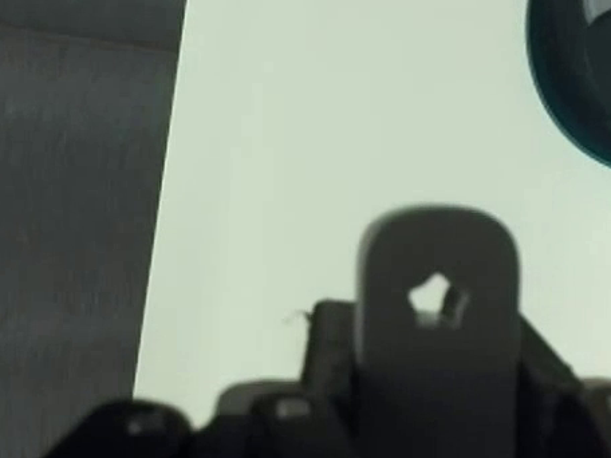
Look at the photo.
Query: camera distance: the spot at pixel 363,107 less than the spot at pixel 78,249?
Result: yep
Query: Work out how far the spot at pixel 130,185 is from the camera's viewpoint. Reply in plain English.
Result: The camera is separated from the spot at pixel 130,185 by 121.1 cm.
Query: What distance is the spot at pixel 46,131 from the camera at? Reply in plain English.
Result: The distance from the camera to the spot at pixel 46,131 is 111.6 cm.
Query: Distance from the spot at pixel 130,185 to the spot at pixel 521,350? Reply in plain English.
Result: The distance separating the spot at pixel 521,350 and the spot at pixel 130,185 is roughly 108.5 cm.
Query: ok so the spot at pixel 521,350 and the spot at pixel 197,82, which one is further away from the camera in this shot
Reply in plain English.
Result: For the spot at pixel 521,350 versus the spot at pixel 197,82, the deeper object is the spot at pixel 197,82.
Query: Looking at this photo, what's the depth of the spot at pixel 232,453? Reply in plain English.
Result: From the look of it, the spot at pixel 232,453 is 12.5 cm from the camera.
